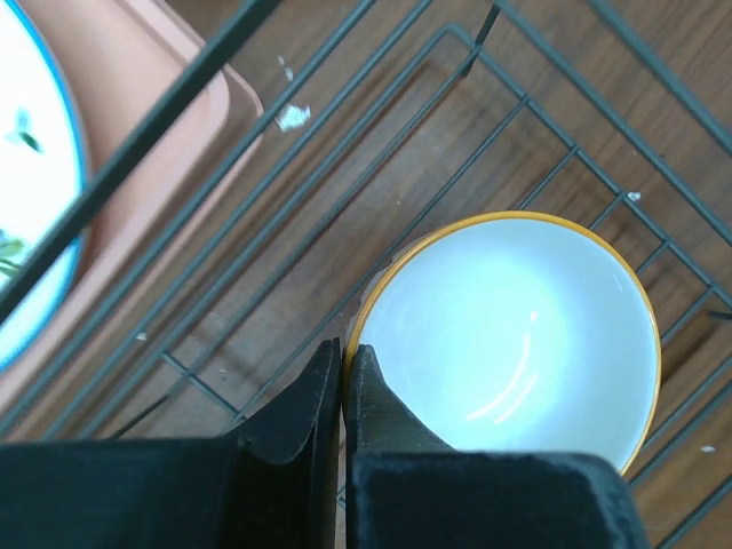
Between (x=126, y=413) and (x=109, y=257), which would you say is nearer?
(x=109, y=257)

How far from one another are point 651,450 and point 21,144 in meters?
0.33

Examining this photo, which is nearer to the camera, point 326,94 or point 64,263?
point 64,263

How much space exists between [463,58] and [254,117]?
4.01 inches

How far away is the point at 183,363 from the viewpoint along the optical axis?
0.22 metres

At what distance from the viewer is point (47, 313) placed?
0.18 m

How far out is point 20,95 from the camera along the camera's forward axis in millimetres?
177

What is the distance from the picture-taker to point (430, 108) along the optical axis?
0.21 m

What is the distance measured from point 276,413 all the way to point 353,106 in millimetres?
163

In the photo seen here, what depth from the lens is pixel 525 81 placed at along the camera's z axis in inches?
8.31

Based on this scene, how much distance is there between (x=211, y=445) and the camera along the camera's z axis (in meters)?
0.03

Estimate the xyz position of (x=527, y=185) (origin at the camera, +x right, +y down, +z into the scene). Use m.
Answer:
(0.075, -0.045, 0.217)

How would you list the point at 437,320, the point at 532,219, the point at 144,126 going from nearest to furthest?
1. the point at 144,126
2. the point at 532,219
3. the point at 437,320

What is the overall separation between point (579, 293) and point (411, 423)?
10.3cm

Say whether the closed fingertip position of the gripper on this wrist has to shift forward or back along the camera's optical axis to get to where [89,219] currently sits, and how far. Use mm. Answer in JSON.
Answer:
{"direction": "back", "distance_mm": 40}

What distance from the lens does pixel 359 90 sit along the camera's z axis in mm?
209

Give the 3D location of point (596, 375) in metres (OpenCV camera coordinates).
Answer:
(0.082, 0.036, 0.162)

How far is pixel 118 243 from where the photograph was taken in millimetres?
178

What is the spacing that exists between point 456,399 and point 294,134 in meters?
0.14

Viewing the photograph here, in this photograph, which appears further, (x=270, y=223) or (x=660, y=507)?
(x=660, y=507)

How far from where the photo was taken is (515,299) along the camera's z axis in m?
0.16

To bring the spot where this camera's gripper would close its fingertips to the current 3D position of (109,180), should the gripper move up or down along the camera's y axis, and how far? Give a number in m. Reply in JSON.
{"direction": "up", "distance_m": 0.048}

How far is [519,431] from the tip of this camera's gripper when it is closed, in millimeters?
76

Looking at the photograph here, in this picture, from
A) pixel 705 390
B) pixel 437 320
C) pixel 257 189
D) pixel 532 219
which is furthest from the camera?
pixel 705 390

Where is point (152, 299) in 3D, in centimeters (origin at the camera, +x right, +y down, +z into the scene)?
(-10.8, 1.0, 21.8)

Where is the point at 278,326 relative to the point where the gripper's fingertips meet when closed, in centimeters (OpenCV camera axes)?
(-3.9, 0.0, 7.3)

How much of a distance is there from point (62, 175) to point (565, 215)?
22.5cm
